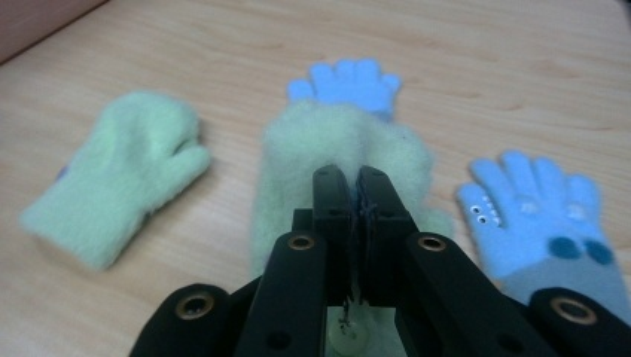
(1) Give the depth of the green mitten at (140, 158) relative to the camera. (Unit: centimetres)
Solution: 18.7 cm.
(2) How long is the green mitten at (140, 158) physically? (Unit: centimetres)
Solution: 10.5 cm, roughly.
